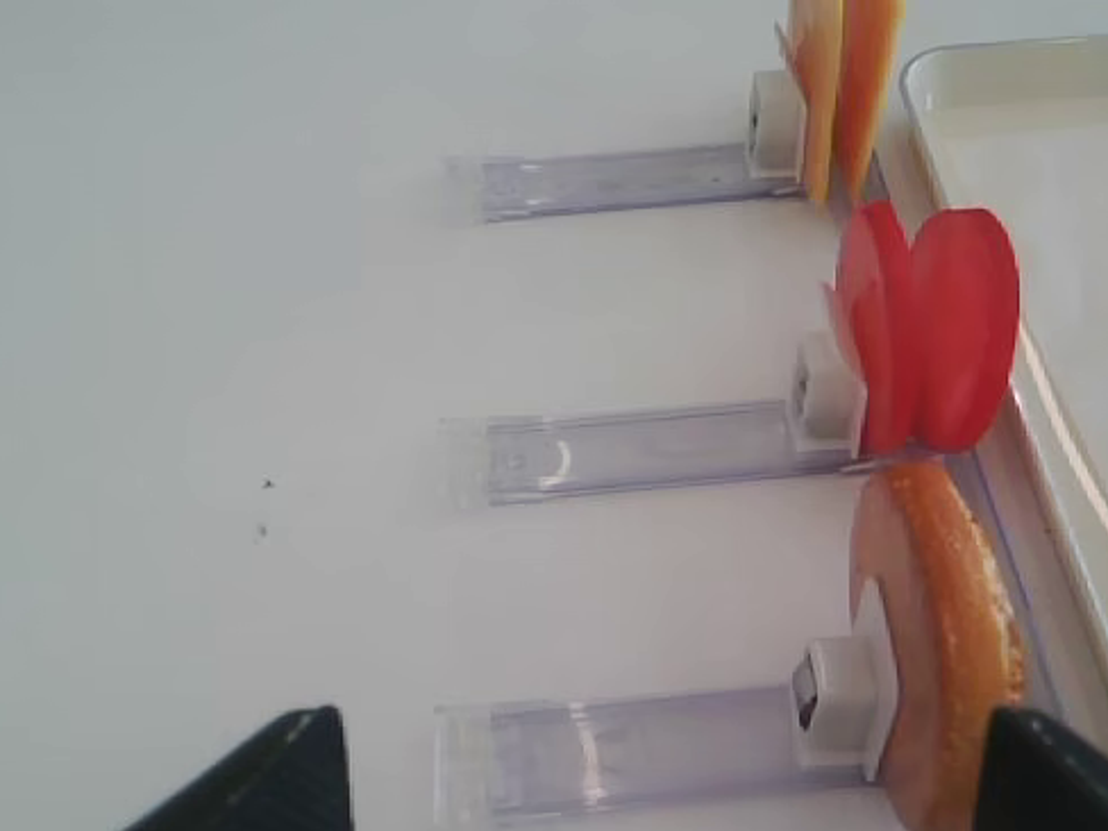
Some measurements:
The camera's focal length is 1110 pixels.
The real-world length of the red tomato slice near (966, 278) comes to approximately 73 mm.
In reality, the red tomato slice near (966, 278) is 29 mm wide.
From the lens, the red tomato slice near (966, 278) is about 338 mm away.
